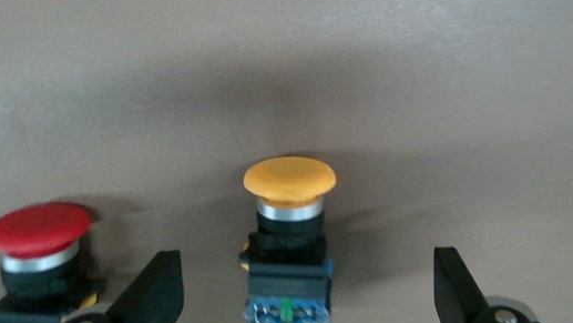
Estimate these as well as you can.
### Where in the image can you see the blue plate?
This photo doesn't show any blue plate.

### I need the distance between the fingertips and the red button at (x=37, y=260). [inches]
4.9 inches in a straight line.

